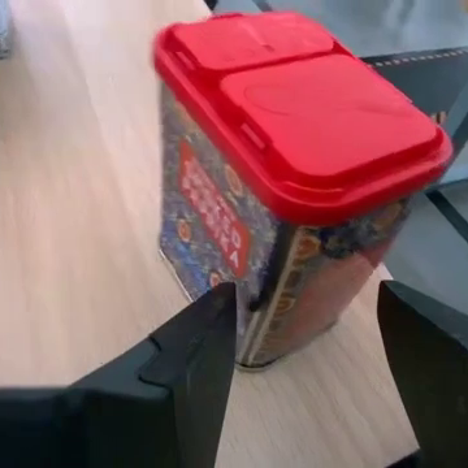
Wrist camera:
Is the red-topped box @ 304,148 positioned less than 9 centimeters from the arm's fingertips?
Yes.

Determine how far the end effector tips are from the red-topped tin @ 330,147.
Right now, the red-topped tin @ 330,147 is 5 centimeters from the gripper tips.

